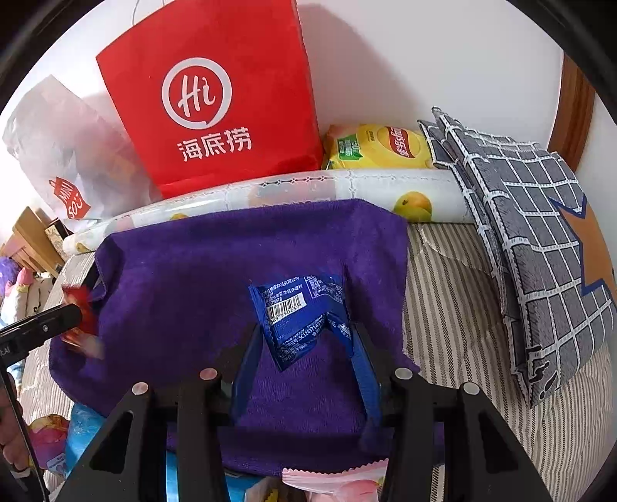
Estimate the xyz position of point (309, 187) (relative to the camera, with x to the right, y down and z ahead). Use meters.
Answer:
(0.005, -0.075, 0.213)

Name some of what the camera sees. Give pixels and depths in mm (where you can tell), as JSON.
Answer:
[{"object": "blue snack packet", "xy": [301, 312], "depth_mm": 113}, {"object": "yellow chips bag", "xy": [378, 147], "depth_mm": 254}, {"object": "red packet", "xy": [89, 321]}, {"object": "grey checked pillow", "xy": [532, 232]}]

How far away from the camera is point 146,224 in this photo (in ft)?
0.777

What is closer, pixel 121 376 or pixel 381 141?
pixel 121 376

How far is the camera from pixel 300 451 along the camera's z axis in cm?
11.1

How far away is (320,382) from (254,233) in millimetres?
149

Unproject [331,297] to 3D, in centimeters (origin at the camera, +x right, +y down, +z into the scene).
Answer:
(1.3, 1.4, 11.6)

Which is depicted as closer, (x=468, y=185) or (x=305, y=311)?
(x=305, y=311)

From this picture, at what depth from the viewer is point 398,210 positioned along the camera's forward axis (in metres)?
0.208

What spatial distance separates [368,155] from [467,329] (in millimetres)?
211

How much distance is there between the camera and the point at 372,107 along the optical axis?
0.270 m

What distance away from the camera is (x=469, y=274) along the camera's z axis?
18.5 centimetres

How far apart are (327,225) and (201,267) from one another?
0.130 metres

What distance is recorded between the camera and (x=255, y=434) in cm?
12.7

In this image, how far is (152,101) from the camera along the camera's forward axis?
6.69 inches

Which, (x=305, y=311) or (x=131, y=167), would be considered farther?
(x=131, y=167)

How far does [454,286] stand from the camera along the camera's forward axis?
181mm

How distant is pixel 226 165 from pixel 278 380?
8.96 inches
